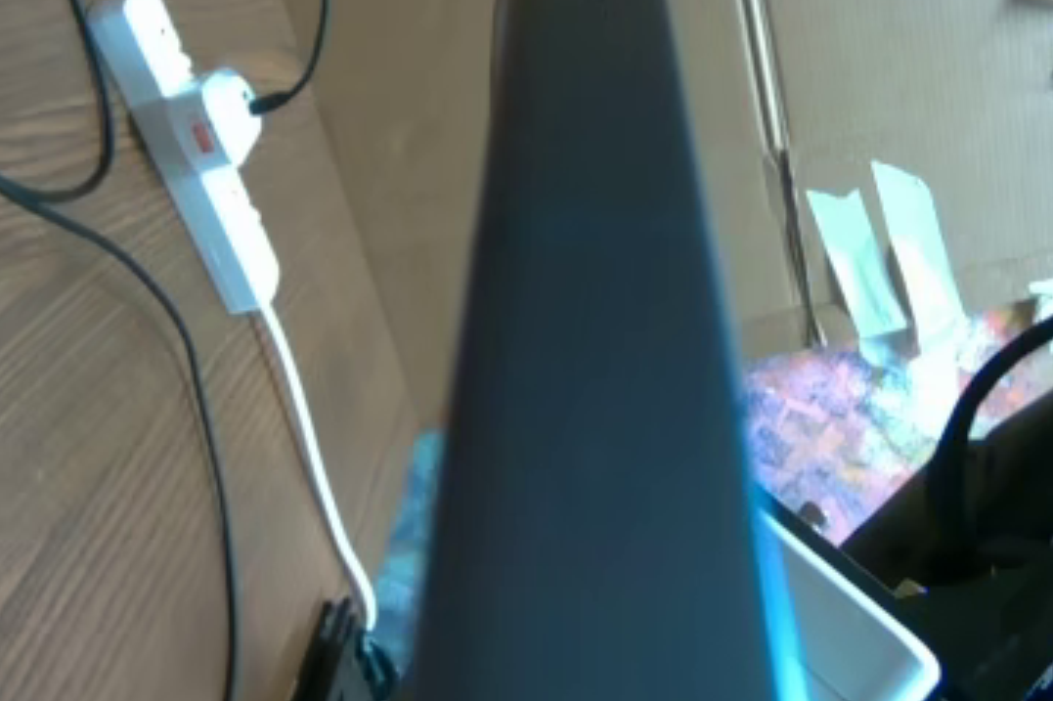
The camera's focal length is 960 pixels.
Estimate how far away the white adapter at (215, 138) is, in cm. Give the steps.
Physical size ~ 6.4 cm
Edge pixels: (159, 166), (257, 119)
Apparent size = sqrt((257 - 159)**2 + (166 - 119)**2) = 109 px
Distance = focal length * physical size / apparent size = 960 * 6.4 / 109 = 56.4 cm
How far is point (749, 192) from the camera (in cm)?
98.1
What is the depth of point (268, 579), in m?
0.59
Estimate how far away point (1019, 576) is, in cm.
14.9
